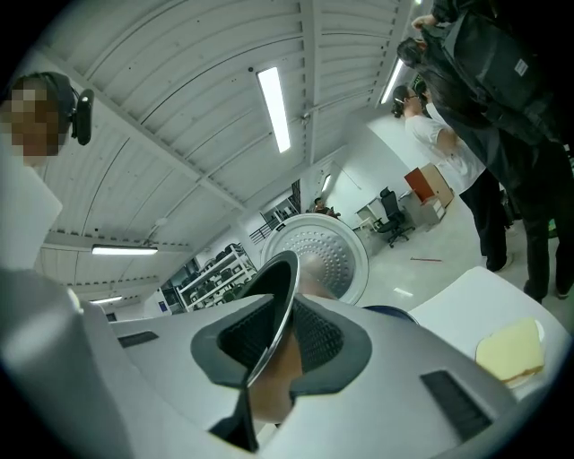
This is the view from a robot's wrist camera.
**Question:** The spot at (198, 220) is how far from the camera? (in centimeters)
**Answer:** approx. 279.0 centimeters

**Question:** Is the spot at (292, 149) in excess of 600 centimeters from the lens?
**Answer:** no

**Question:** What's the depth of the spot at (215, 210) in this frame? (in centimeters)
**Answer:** approx. 287.4 centimeters

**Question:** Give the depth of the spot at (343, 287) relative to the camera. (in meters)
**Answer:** approx. 0.292 meters

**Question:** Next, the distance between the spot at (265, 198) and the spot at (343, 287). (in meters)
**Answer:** approx. 3.153 meters

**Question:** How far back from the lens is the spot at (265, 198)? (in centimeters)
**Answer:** approx. 327.2 centimeters

